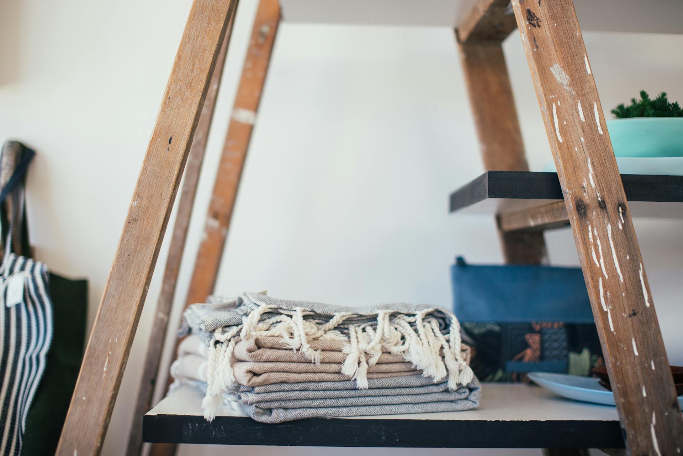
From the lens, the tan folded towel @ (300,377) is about 72.8 centimetres away.
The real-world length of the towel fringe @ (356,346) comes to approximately 32.5 centimetres.
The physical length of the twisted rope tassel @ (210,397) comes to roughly 10.1 centimetres.
